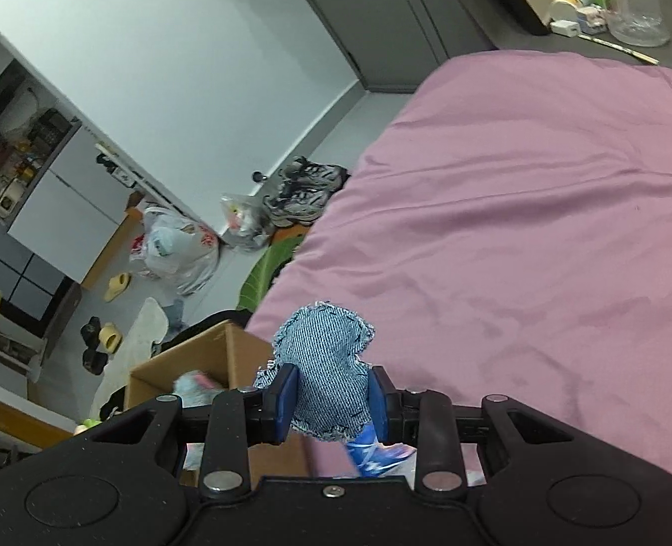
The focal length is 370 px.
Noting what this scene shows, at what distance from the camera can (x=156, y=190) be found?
1.309m

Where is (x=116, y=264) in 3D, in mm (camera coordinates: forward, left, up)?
(1920, 1281, 59)

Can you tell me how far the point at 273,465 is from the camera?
25.4 cm

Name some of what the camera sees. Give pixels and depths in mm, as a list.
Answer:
- bed (548, 233): 283 mm
- denim heart (326, 370): 135 mm

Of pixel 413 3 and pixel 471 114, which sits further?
pixel 413 3

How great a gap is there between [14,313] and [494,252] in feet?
10.009

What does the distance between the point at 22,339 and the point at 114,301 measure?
1246 mm

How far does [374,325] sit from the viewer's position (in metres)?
0.334

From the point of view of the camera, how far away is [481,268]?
0.997ft

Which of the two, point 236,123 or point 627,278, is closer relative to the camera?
point 627,278

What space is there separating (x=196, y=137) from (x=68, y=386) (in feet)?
5.055

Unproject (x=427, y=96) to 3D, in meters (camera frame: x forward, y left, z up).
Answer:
(0.468, -0.127, 0.245)

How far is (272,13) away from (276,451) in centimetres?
139.5

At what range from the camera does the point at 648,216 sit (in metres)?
0.229

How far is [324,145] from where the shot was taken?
142.2 centimetres

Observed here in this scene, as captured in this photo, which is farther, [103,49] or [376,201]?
[103,49]

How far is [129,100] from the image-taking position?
941 mm

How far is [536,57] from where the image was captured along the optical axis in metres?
0.388
